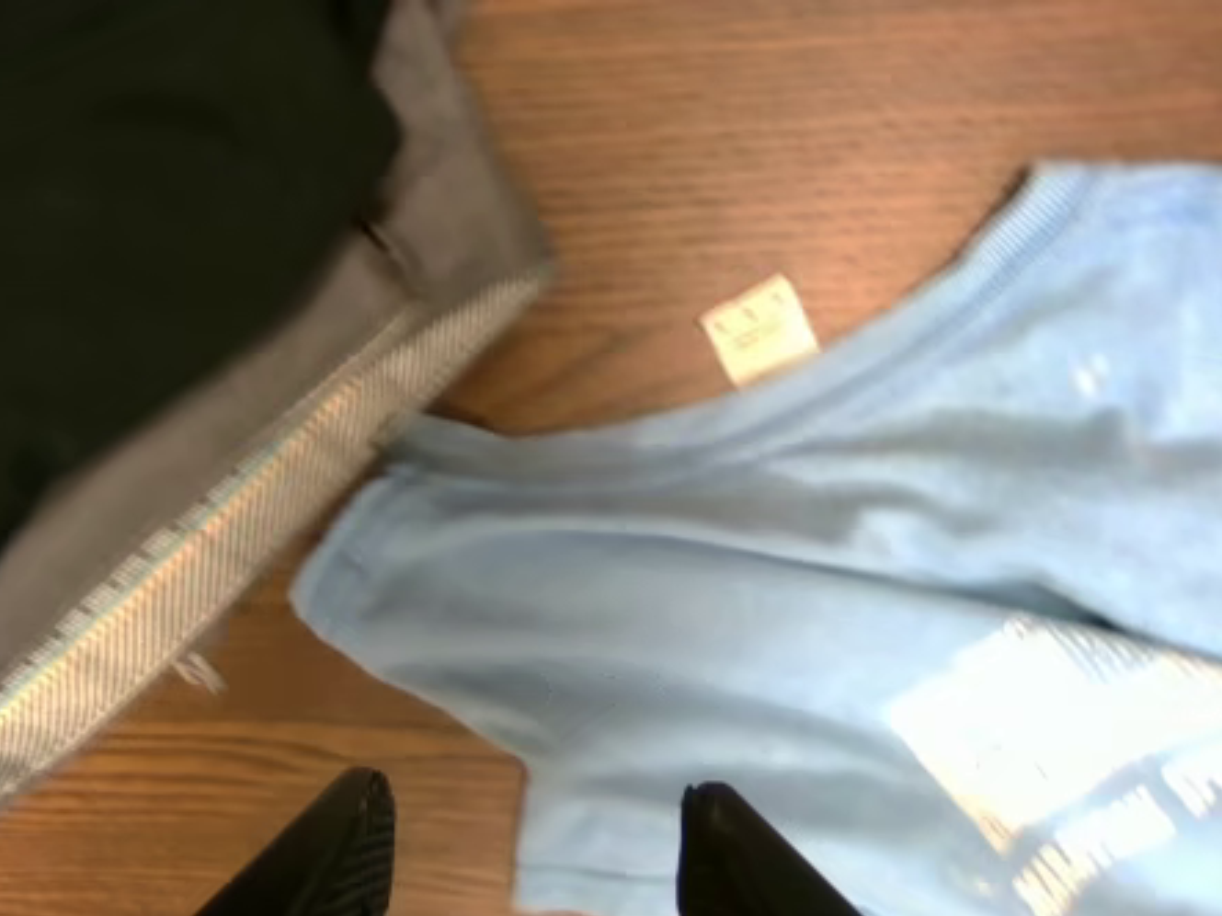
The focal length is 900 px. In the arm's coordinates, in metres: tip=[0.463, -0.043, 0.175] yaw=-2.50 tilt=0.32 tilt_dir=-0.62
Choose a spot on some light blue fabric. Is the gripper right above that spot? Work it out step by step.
Light blue fabric: at (823, 591)
Where the gripper would land: (598, 522)
Gap right in the image: about 0.068 m
Gap up in the image: about -0.019 m
Image right, in the arm's axes = (cos(yaw), sin(yaw)) = (cos(-2.50), sin(-2.50)) = (-0.801, -0.598)
Image up, in the arm's axes = (-sin(yaw), cos(yaw)) = (0.598, -0.801)
Move = gap right * image right + gap up * image up = 0.068 * (-0.801, -0.598) + (-0.019) * (0.598, -0.801) = (-0.066, -0.025) m
Target = tip + move = (0.463, -0.043) + (-0.066, -0.025) = (0.397, -0.068) m
Distance to move = sqrt((-0.066)^2 + (-0.025)^2) = 0.071 m
Lined up (within 0.02 m)? 0.071 >= 0.02, so no
